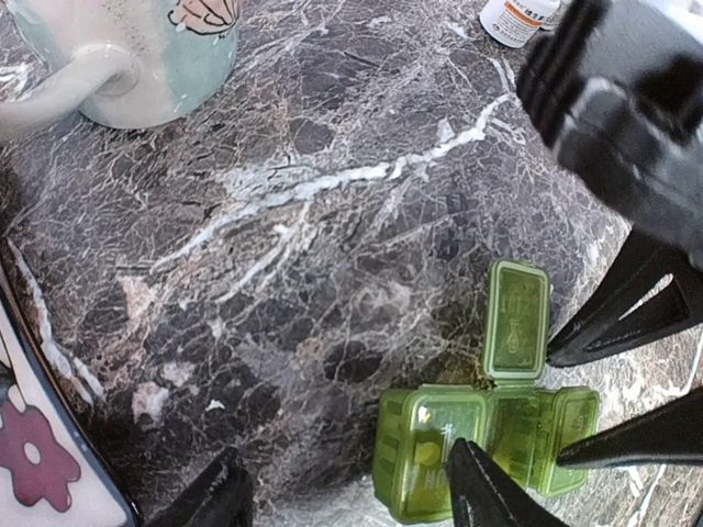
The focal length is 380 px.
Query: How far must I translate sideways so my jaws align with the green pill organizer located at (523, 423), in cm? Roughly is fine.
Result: It's 6 cm right.
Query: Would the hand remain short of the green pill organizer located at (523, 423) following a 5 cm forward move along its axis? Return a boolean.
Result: False
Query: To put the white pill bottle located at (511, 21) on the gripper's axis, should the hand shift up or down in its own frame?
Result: Move up.
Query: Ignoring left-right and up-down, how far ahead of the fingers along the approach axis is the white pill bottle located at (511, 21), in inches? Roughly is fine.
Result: 5 in more.
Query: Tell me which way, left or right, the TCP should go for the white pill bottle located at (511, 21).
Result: Going by the photo, right.
